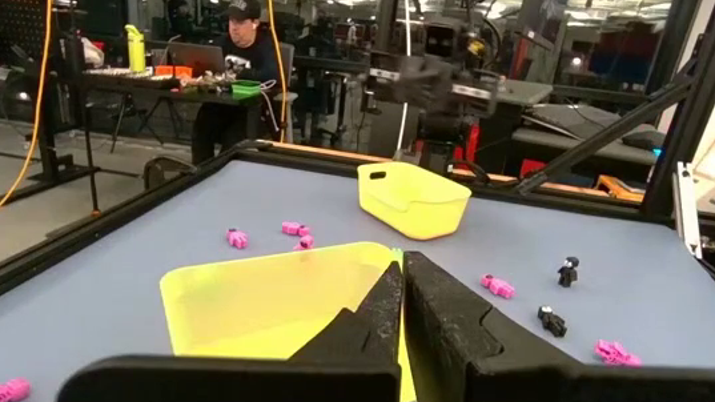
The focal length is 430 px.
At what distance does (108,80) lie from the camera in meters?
2.01

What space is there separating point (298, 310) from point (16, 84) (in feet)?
8.10

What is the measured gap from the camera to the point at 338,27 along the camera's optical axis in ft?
11.77

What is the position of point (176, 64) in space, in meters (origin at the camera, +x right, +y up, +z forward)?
(-0.965, 0.727, 2.262)

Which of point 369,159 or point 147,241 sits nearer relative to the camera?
point 147,241

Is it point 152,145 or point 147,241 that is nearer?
point 147,241

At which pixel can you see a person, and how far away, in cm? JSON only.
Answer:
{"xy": [246, 33], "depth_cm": 214.8}

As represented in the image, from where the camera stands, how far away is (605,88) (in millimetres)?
3128

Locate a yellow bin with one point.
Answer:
(413, 200)

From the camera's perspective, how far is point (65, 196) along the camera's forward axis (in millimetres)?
2576

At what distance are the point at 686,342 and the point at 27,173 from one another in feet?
11.37

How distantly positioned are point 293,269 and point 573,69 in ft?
11.22

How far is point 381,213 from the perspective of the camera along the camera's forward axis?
1.921 ft

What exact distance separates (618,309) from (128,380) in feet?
1.69

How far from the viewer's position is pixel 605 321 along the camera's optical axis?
427 millimetres

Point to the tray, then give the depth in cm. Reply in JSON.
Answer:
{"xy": [281, 313], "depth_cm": 36.4}

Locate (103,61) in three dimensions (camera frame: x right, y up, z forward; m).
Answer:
(-1.367, 0.747, 2.266)

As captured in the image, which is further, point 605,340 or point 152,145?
point 152,145

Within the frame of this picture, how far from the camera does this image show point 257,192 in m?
0.65

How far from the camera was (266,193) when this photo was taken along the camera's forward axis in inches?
25.66
